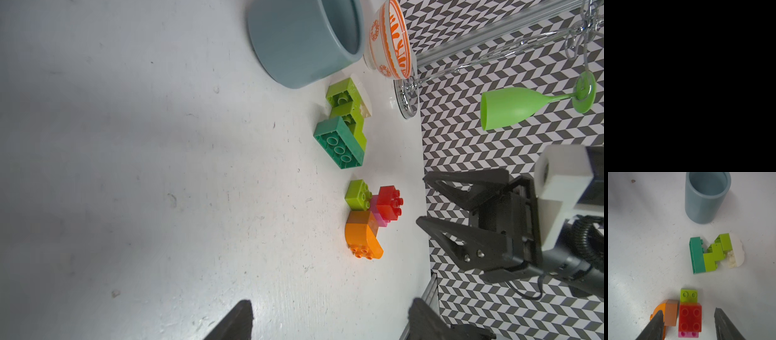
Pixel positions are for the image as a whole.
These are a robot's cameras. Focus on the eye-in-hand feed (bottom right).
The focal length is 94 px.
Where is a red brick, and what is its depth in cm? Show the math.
Location: (690, 317)
Opposite edges: (679, 317), (701, 317)
Span in pixels = 701 − 679 = 22 px
Real span ≈ 3.1 cm
Distance = focal length × real span ÷ span in pixels = 94 × 3.1 ÷ 22 = 13.2 cm
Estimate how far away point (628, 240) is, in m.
0.20
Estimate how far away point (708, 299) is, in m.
0.18
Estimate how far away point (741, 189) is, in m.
0.24
